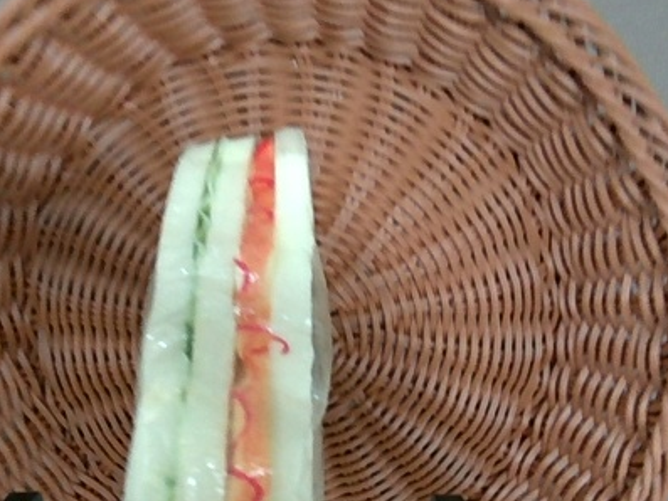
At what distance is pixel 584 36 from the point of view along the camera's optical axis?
0.701 ft

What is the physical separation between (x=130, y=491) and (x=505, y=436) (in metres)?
0.17

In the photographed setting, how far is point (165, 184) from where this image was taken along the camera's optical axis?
0.26 metres

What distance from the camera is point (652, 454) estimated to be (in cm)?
23.0

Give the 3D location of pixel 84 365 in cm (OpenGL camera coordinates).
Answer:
(-10.5, -4.9, -26.6)

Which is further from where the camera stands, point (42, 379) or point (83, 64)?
point (42, 379)

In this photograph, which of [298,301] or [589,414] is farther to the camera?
[589,414]

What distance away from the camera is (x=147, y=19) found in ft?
0.74

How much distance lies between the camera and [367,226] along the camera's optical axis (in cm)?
25.9

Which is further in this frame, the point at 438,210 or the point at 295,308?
the point at 438,210

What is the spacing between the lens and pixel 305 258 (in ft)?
0.66

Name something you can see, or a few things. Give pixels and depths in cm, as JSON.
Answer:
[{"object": "sandwich", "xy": [226, 389], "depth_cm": 17.7}, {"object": "basket", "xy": [505, 253], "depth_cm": 26.4}]

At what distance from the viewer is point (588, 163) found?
0.24 metres

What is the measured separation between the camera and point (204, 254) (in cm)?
20.2

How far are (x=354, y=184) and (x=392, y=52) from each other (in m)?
0.05

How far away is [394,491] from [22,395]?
0.535ft

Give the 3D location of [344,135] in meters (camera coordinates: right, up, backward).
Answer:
(0.004, 0.044, -0.257)

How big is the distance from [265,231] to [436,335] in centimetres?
9.6
